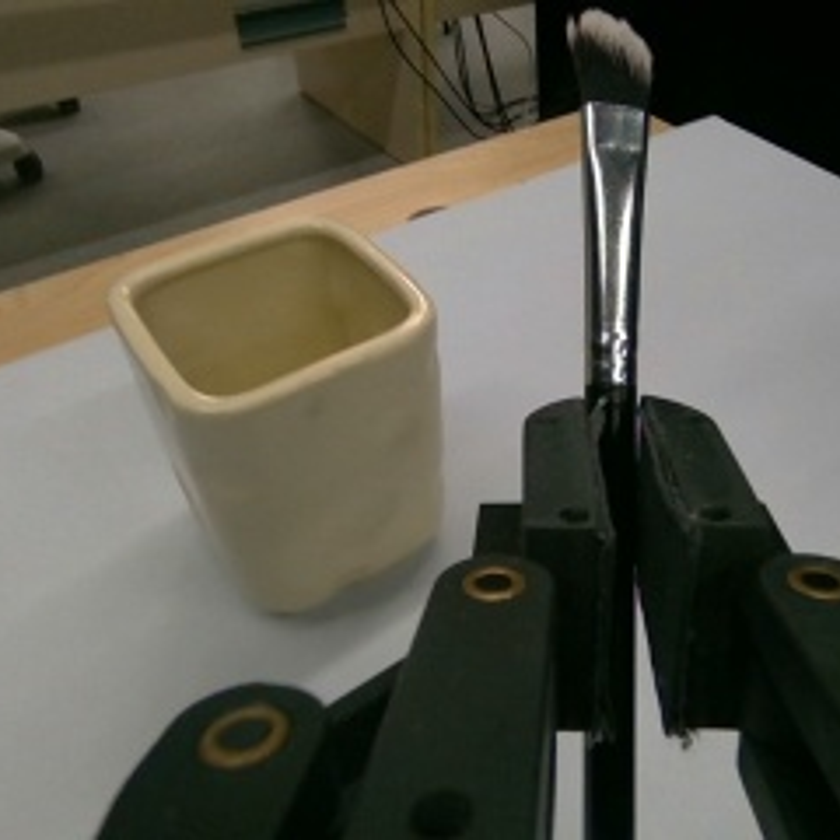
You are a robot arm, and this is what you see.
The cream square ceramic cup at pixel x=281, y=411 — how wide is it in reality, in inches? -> The cream square ceramic cup at pixel x=281, y=411 has a width of 3.2 in.
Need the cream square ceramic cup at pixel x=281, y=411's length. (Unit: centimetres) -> The longest visible dimension of the cream square ceramic cup at pixel x=281, y=411 is 12.6 cm.
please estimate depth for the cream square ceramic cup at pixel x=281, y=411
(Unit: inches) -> Looking through the camera, the cream square ceramic cup at pixel x=281, y=411 is about 8.0 in away.
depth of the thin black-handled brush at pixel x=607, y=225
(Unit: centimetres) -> The thin black-handled brush at pixel x=607, y=225 has a depth from the camera of 10.0 cm.
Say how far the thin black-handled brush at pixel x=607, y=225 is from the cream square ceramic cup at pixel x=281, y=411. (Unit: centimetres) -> Between the thin black-handled brush at pixel x=607, y=225 and the cream square ceramic cup at pixel x=281, y=411, the distance is 13.1 cm.
